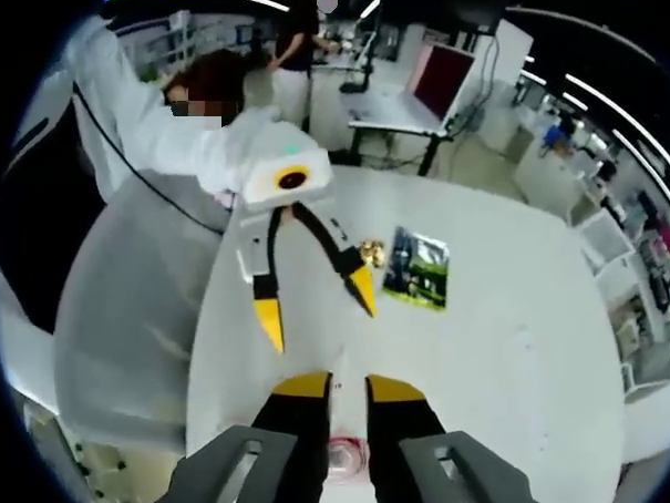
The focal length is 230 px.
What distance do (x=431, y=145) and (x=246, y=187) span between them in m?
0.753

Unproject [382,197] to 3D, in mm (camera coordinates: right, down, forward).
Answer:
(108, -124, 521)

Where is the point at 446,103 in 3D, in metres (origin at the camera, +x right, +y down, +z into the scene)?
(0.278, -0.390, 0.470)

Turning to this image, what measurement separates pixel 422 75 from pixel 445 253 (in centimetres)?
59.6

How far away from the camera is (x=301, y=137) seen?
16.1 centimetres

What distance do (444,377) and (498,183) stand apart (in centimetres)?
271.8

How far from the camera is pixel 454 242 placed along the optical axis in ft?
1.515

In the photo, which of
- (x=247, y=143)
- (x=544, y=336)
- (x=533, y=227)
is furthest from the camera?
(x=533, y=227)

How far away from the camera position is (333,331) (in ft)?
1.071

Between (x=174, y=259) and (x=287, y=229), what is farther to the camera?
(x=287, y=229)

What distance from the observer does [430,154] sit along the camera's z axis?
29.29 inches

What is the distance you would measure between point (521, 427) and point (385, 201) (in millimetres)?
553

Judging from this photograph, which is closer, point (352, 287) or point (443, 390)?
point (352, 287)

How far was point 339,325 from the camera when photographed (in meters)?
0.333

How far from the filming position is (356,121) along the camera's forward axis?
1.660ft

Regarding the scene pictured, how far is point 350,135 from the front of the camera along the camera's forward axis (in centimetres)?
173.1

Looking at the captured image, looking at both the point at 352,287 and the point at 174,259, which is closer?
the point at 352,287

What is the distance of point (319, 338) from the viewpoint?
318 mm

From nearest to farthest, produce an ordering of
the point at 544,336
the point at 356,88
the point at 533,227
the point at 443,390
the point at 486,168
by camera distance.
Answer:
the point at 443,390
the point at 544,336
the point at 533,227
the point at 356,88
the point at 486,168

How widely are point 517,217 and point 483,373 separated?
53.3 centimetres

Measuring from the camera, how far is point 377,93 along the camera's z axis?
2.188 feet

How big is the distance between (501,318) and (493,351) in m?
0.076

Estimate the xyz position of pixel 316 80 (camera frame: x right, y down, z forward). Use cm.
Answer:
(-16.3, -127.6, 140.7)
